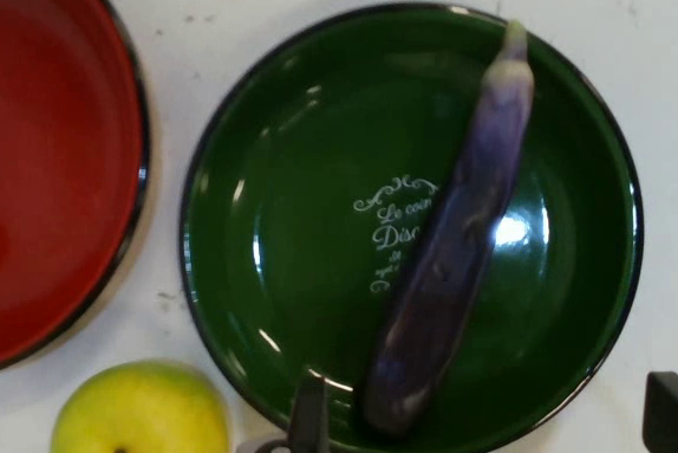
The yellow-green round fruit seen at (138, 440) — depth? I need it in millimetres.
about 327 millimetres
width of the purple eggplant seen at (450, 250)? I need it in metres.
about 0.033 metres
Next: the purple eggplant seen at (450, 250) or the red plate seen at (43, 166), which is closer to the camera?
the purple eggplant
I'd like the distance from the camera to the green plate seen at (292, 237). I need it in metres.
about 0.383 metres
